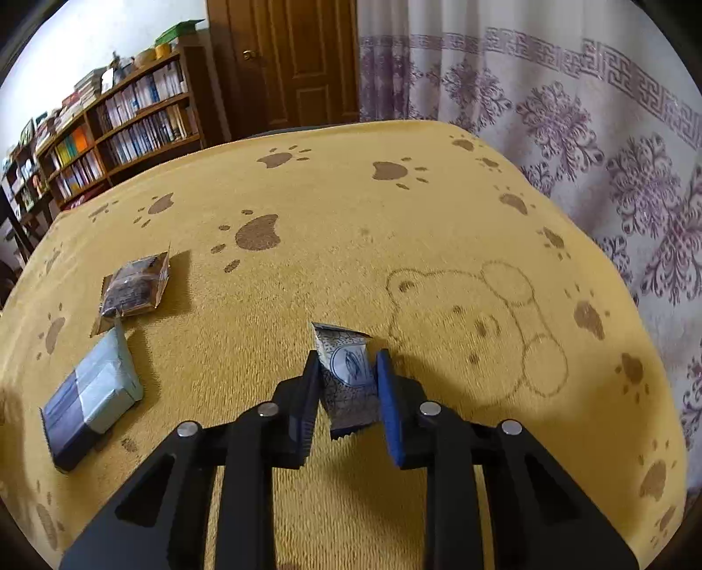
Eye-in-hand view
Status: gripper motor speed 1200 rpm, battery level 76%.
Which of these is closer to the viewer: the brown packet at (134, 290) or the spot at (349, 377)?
the spot at (349, 377)
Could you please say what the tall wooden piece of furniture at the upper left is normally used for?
It is normally used for storing and displaying books.
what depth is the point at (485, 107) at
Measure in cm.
35.5cm
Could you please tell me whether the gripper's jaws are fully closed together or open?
Open, around a small packet
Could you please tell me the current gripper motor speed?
The gripper motor speed is 1200 rpm.
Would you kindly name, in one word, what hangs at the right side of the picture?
Curtain
